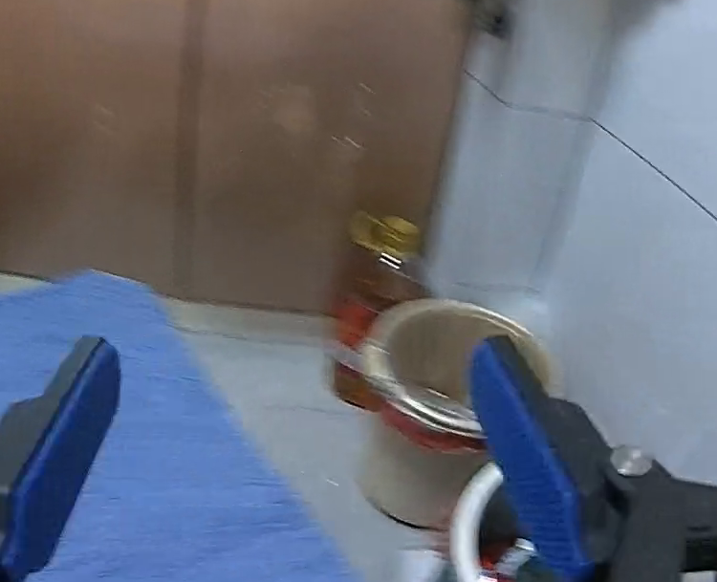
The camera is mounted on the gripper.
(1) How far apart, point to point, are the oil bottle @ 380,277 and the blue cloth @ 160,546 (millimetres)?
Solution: Around 731 millimetres.
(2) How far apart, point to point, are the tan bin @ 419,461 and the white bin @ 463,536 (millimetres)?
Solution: Around 251 millimetres.
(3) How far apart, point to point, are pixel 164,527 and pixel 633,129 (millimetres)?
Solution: Around 684 millimetres.
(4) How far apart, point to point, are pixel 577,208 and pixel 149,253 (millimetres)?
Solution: Around 754 millimetres.
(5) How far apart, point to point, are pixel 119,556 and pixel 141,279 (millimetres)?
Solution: Around 853 millimetres.
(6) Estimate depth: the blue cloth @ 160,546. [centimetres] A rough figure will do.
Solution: It's 31 centimetres away.
